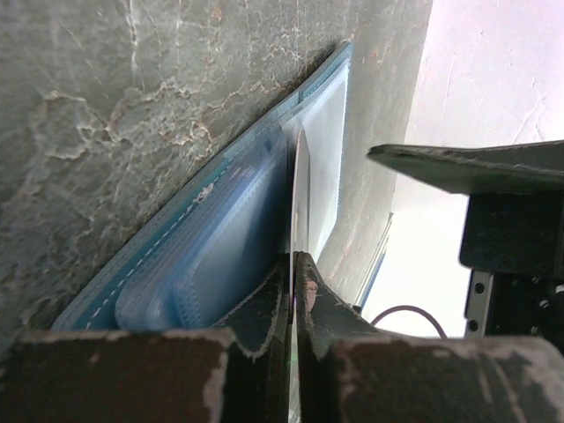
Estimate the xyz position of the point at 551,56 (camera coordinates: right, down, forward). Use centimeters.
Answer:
(30.6, -17.6, 41.6)

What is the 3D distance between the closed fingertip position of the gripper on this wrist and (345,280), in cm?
20.3

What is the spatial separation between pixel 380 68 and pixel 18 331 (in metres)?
0.251

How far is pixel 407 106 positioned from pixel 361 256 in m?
0.186

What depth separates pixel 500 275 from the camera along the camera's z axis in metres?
0.194

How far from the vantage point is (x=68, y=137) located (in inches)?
2.46

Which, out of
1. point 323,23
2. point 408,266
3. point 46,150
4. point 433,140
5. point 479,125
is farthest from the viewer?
point 408,266

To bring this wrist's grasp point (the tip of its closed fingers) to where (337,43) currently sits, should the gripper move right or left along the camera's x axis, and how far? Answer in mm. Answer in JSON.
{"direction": "right", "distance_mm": 20}

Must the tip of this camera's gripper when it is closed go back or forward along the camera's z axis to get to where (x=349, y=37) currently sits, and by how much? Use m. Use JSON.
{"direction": "forward", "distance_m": 0.029}

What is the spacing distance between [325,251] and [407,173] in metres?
0.083

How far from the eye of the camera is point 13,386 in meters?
0.031

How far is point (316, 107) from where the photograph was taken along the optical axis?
141 mm

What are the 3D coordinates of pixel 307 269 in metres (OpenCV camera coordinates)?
(0.008, 0.018, 0.119)

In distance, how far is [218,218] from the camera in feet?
0.302

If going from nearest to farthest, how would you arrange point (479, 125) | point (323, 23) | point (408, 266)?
1. point (323, 23)
2. point (479, 125)
3. point (408, 266)

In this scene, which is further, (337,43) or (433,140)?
(433,140)

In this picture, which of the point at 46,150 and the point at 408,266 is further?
the point at 408,266

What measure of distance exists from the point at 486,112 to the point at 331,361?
0.524 meters

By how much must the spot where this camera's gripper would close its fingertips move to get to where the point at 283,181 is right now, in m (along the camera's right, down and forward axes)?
(-0.004, -0.029, -0.021)

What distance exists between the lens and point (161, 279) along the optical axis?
77 millimetres

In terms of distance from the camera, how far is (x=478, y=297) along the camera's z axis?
0.199 m

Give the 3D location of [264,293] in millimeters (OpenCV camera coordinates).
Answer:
(-4, 21, 99)

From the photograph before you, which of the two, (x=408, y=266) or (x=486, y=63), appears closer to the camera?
(x=486, y=63)

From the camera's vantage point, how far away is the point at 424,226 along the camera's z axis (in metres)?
0.593

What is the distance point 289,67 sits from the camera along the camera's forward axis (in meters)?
0.129
